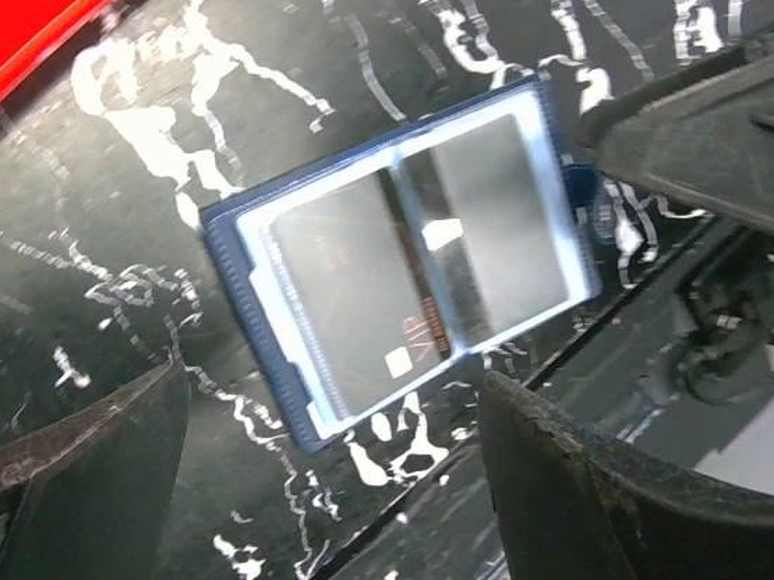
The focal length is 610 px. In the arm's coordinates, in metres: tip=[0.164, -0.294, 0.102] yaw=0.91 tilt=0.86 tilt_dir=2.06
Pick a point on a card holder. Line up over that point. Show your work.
Card holder: at (399, 255)
Where the gripper would land: (231, 333)
Gap right in the picture ≈ 0.065 m
Gap up in the picture ≈ 0.029 m
Picture right, in the arm's axes = (cos(yaw), sin(yaw)) = (cos(0.91), sin(0.91)) = (0.614, 0.790)
Picture up, in the arm's axes = (-sin(yaw), cos(yaw)) = (-0.790, 0.614)
Move = gap right × picture right + gap up × picture up = 0.065 × (0.614, 0.790) + 0.029 × (-0.790, 0.614) = (0.017, 0.069) m
Goal = tip + move = (0.164, -0.294) + (0.017, 0.069) = (0.181, -0.225) m
Length of the move = √(0.017² + 0.069²) = 0.071 m
Lined up before moving (within 0.02 m)? 0.071 ≥ 0.02, so no
